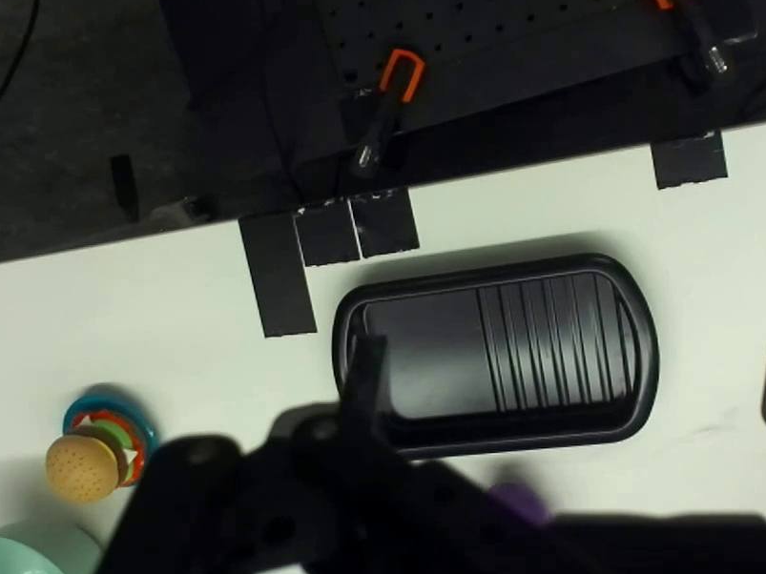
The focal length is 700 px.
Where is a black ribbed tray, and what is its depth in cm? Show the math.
Pixel: (502, 357)
Opposite edges: (486, 268), (503, 451)
Apparent size = sqrt((503 - 486)^2 + (451 - 268)^2) = 184 px
Actual size: about 15.1 cm
Depth = focal length * actual size / apparent size = 700 * 15.1 / 184 = 57.4 cm
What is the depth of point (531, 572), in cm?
7.7
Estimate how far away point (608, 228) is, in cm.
53.9
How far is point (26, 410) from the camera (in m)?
0.697
